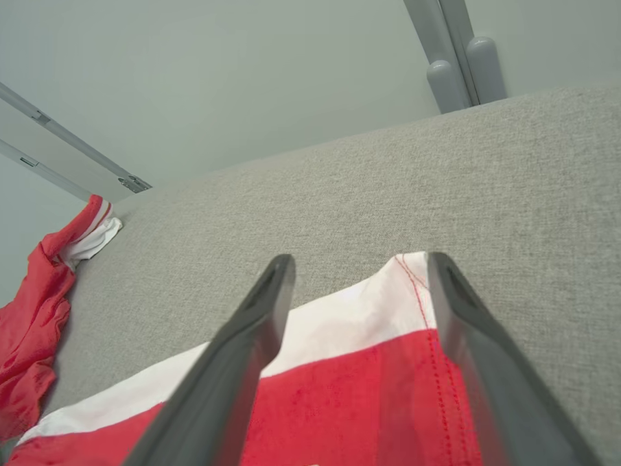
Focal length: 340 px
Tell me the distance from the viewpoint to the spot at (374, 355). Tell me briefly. From the viewpoint of this photo, the spot at (374, 355) is 14.3 cm away.
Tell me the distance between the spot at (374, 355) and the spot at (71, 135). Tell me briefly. The spot at (71, 135) lies at a distance from the spot at (374, 355) of about 106.4 cm.
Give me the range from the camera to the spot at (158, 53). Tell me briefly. The camera sees the spot at (158, 53) at a depth of 60.4 cm.
